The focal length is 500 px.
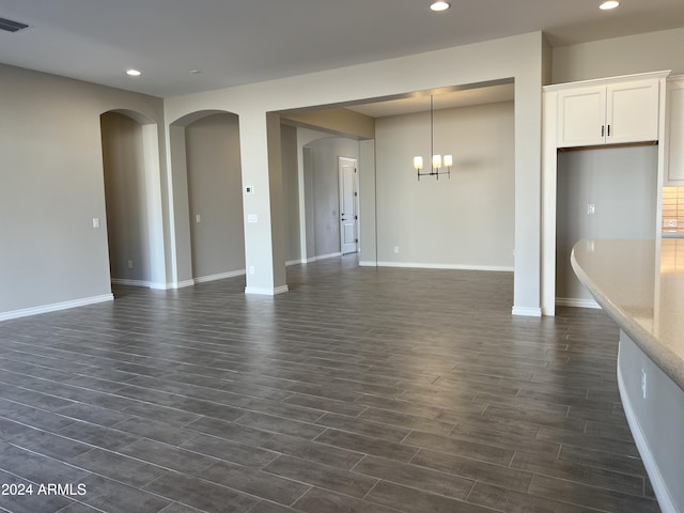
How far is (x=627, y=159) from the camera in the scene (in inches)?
214

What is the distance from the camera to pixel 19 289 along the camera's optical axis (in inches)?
238

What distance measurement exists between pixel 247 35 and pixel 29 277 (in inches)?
156

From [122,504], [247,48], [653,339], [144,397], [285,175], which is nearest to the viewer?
[653,339]

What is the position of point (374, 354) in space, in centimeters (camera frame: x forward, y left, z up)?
(416, -27, -81)

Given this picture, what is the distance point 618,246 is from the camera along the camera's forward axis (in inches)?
114

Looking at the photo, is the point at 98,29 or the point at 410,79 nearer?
the point at 98,29

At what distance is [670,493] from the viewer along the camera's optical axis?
185cm

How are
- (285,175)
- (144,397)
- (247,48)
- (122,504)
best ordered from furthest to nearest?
(285,175) > (247,48) > (144,397) > (122,504)

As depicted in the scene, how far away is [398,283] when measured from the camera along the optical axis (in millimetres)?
7875

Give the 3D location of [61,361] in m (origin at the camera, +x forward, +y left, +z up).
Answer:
(4.20, 2.36, -0.88)

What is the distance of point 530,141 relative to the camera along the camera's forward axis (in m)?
5.30

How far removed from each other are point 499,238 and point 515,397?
619 cm

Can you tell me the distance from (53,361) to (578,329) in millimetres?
4725

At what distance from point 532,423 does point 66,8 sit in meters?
4.77

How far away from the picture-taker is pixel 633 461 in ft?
7.66

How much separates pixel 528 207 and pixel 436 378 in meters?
2.66

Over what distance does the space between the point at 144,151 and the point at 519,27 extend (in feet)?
18.8

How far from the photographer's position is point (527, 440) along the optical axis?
2.57m

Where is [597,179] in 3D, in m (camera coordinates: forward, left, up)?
(5.58, -2.86, 0.86)

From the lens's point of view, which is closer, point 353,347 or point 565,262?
point 353,347

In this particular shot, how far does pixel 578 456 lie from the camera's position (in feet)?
7.85

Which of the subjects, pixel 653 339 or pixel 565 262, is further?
pixel 565 262
